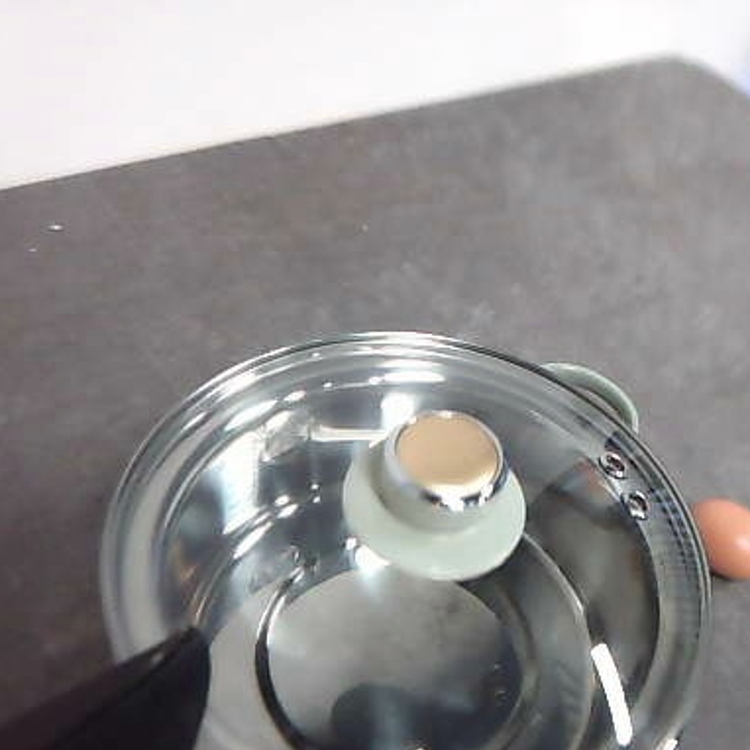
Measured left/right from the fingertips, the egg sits 13.9 centimeters right.
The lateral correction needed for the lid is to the left.
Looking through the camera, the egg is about 53.7 centimeters away.
